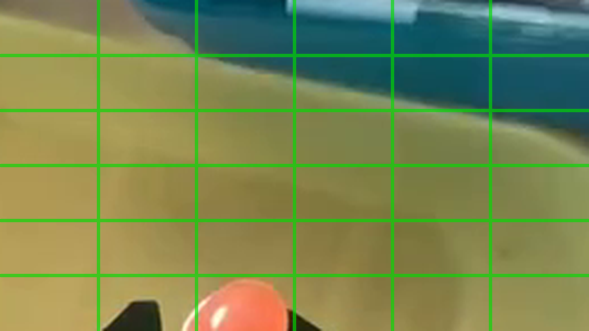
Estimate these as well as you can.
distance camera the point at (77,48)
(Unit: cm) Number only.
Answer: 12
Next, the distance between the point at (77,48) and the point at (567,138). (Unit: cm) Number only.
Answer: 12
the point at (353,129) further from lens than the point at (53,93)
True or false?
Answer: False.
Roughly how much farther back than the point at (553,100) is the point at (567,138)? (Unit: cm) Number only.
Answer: 3
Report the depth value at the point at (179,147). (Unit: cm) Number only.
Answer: 18
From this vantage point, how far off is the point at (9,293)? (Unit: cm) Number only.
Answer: 18
